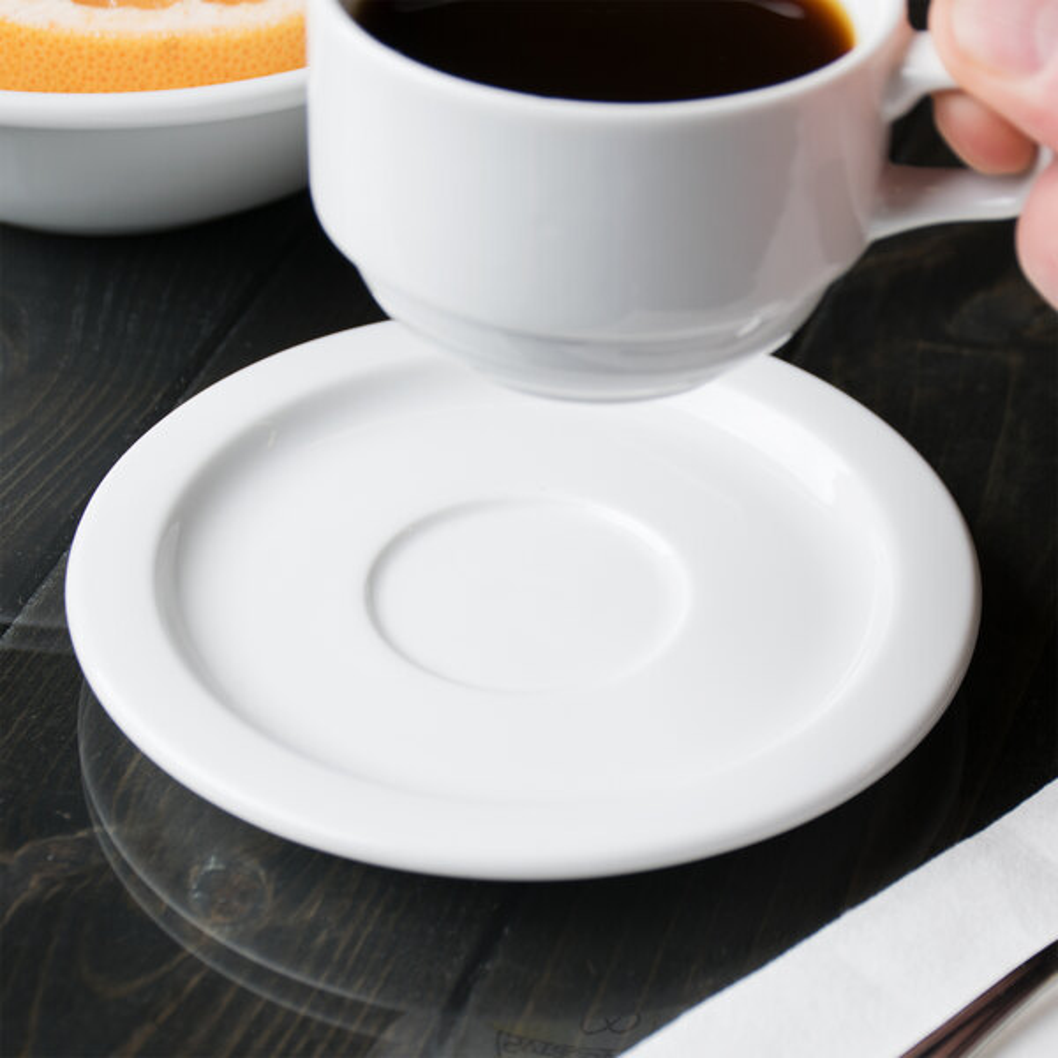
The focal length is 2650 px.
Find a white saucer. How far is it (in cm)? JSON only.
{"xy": [519, 612], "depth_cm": 44.1}
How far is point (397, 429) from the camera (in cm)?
48.7
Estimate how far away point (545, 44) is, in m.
0.40
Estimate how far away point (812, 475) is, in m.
0.48
